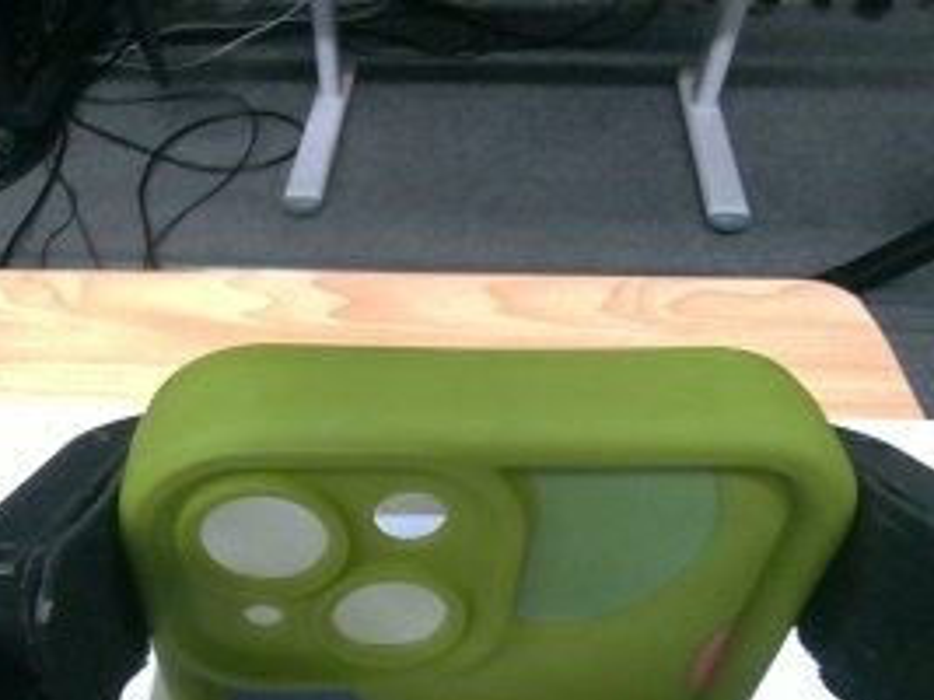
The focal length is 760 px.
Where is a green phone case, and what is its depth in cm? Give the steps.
Location: (480, 551)
Edge pixels: (141, 593), (806, 593)
Apparent size = 806 - 141 = 665 px
Physical size ≈ 7.0 cm
Distance = focal length * physical size / apparent size = 760 * 7.0 / 665 = 8.0 cm
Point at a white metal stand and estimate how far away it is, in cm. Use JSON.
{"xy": [697, 85], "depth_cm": 149.9}
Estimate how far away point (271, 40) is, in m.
1.80
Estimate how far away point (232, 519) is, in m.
0.07
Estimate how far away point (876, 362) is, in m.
0.32
